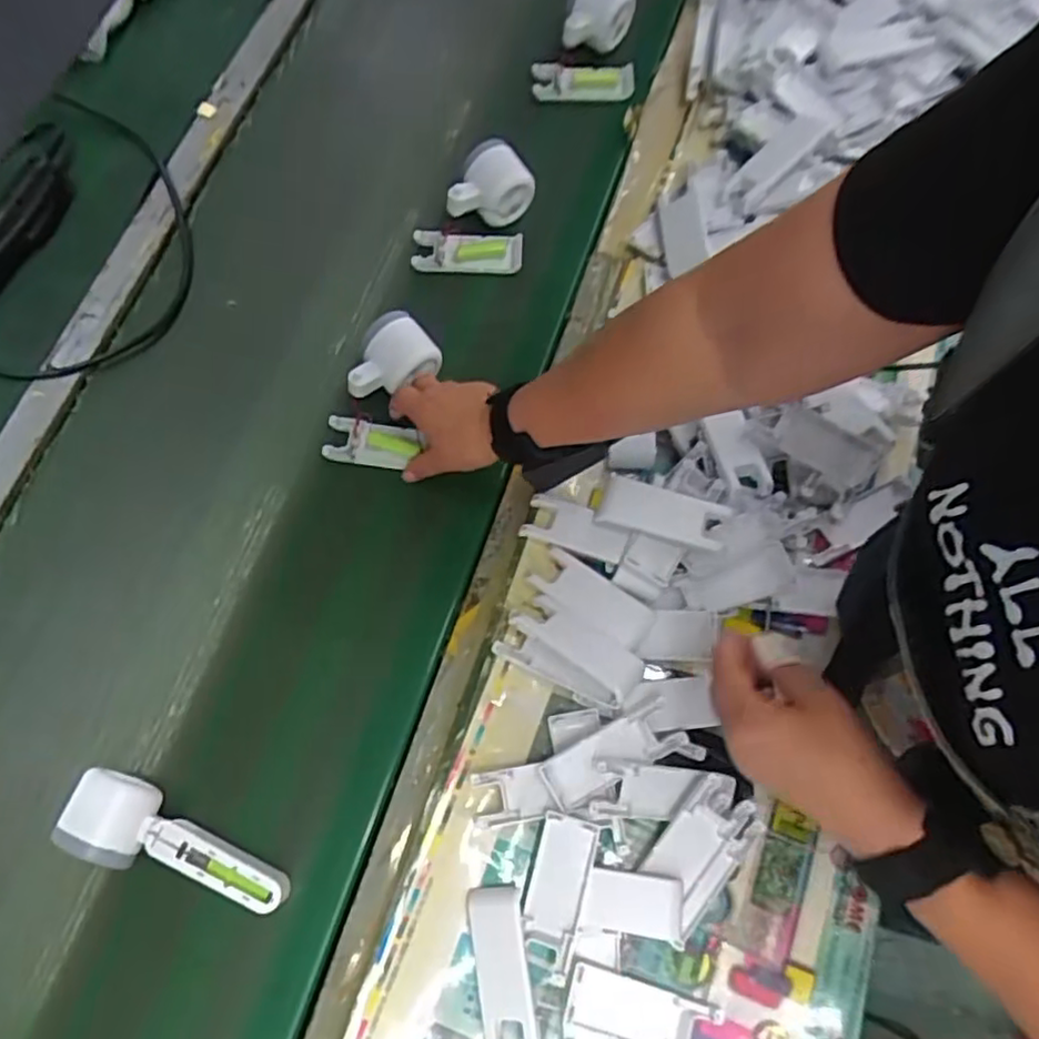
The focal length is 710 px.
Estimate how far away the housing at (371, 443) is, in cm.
63.9
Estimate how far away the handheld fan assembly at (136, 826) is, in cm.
51.6
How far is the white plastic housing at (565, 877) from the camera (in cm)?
49.9
